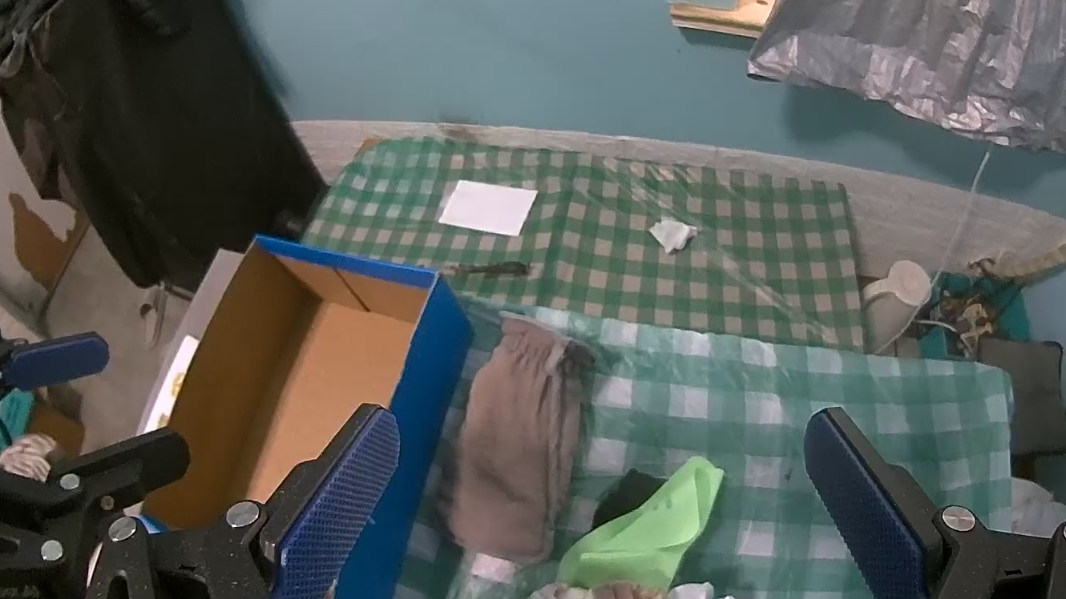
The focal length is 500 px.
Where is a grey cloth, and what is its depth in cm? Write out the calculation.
Position in the image: (521, 428)
Edge pixels: (462, 425), (574, 454)
Size in pixels = √((574 - 462)² + (454 - 425)²) = 116 px
Physical size ≈ 9.3 cm
Depth = focal length × physical size / size in pixels = 500 × 9.3 / 116 = 40.1 cm
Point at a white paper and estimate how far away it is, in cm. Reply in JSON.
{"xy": [485, 208], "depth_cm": 100.6}
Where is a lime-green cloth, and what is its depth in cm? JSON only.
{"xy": [641, 548], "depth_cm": 31.2}
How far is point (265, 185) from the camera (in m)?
1.105
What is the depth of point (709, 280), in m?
0.890
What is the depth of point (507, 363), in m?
0.388
